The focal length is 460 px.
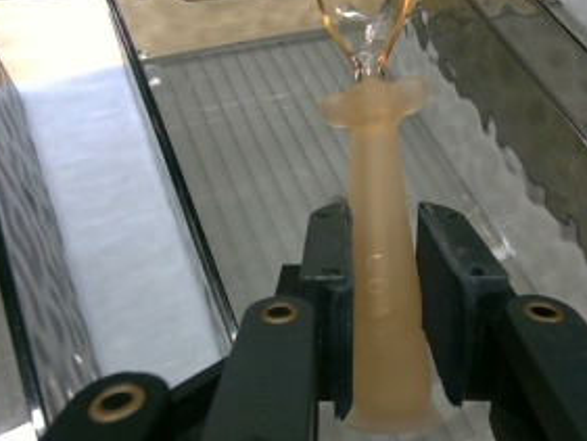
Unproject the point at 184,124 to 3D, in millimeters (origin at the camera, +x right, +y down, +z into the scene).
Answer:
(-55, -50, 240)

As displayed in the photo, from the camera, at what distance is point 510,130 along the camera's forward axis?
20.0 centimetres

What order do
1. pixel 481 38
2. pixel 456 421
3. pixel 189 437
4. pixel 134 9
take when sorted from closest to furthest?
pixel 189 437, pixel 456 421, pixel 481 38, pixel 134 9

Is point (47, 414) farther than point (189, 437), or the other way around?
point (47, 414)

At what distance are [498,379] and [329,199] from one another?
161mm

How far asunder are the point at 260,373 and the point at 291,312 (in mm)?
15

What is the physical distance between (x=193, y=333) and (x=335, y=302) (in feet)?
0.42

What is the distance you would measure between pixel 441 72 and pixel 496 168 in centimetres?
6.1

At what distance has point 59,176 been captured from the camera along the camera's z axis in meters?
0.22

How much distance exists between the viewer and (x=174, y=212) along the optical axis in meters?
0.21

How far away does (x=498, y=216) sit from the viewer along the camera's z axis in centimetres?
22.4

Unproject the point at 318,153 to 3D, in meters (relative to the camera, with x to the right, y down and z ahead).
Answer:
(0.014, -0.036, 0.241)

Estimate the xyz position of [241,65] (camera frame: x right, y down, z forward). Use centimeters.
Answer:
(-3.0, -9.0, 26.6)

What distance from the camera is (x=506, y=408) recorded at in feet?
0.22

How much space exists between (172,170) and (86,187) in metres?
0.10

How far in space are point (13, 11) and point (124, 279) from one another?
0.18 meters

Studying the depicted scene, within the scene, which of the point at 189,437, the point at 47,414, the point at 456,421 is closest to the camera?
the point at 189,437

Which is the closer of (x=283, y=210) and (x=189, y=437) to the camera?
(x=189, y=437)

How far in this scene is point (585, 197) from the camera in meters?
0.17

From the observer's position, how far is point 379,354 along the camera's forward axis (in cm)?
8.4

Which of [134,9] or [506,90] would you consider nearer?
[506,90]

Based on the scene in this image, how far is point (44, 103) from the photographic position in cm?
23.9

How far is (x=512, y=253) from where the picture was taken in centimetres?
22.0
